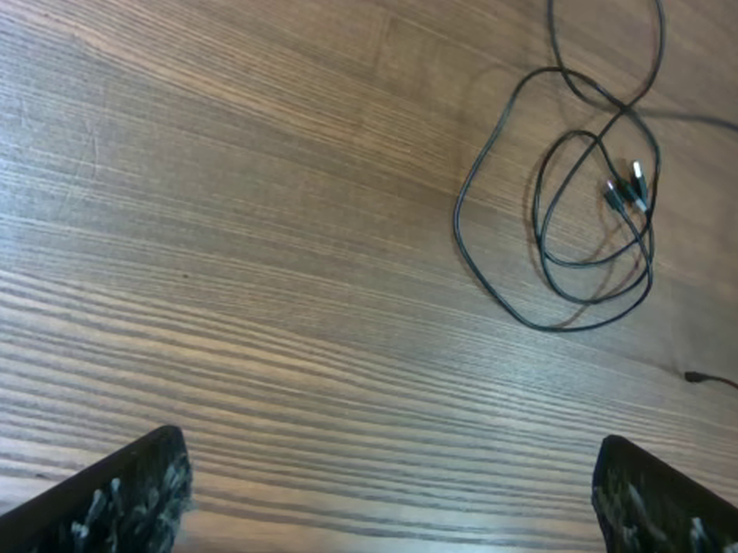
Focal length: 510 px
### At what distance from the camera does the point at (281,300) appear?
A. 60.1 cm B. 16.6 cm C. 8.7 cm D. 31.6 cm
D

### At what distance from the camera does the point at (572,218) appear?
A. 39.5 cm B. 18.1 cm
A

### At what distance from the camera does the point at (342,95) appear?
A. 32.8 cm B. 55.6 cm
A

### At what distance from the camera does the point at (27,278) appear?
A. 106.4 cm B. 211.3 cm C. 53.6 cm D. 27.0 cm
D

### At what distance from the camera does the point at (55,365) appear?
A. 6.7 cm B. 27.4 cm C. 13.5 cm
B

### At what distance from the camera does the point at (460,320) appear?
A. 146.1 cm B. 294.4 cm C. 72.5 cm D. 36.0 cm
D

